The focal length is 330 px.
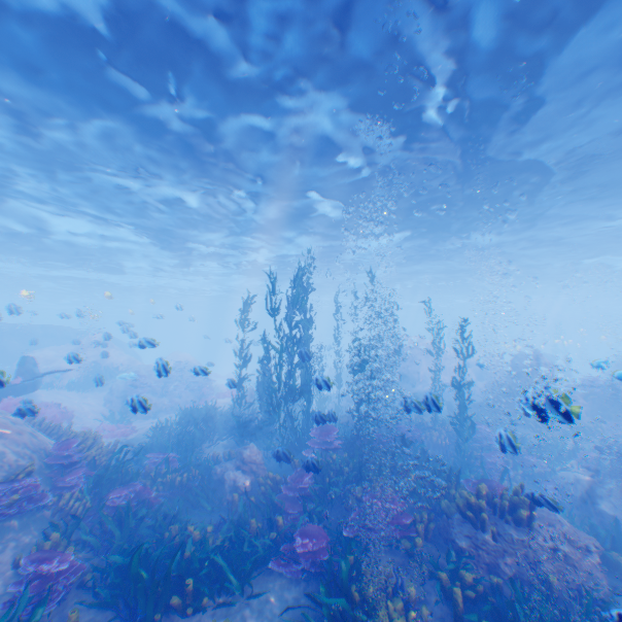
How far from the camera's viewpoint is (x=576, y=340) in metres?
56.0

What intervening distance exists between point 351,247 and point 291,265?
26.9ft

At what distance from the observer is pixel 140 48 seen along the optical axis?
8.71 meters

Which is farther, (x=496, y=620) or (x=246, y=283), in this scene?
(x=246, y=283)

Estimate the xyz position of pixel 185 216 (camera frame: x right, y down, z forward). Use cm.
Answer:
(-773, -583, 2042)

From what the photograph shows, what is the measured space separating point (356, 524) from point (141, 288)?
4930cm

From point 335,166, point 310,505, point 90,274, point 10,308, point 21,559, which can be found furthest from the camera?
point 90,274

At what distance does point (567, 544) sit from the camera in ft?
22.5

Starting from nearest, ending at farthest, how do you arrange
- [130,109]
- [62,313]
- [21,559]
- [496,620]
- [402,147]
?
[496,620] < [21,559] < [130,109] < [402,147] < [62,313]

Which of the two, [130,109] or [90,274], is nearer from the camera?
[130,109]

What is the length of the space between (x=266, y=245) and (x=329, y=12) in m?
19.2

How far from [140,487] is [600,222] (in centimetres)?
2807

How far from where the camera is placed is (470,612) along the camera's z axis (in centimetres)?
569

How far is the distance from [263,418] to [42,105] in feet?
44.2

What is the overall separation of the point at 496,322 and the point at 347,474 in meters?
63.9

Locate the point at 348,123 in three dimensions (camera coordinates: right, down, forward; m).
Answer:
(1.32, -6.60, 11.57)

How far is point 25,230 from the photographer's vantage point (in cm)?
2312

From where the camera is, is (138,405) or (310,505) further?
(310,505)

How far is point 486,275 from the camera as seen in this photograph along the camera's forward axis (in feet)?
123

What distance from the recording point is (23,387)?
1645 cm

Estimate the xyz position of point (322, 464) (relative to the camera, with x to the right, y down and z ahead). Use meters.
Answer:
(0.37, 4.77, 10.20)

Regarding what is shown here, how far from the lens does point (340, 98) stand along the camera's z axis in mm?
10404

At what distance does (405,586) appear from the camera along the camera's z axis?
629 cm
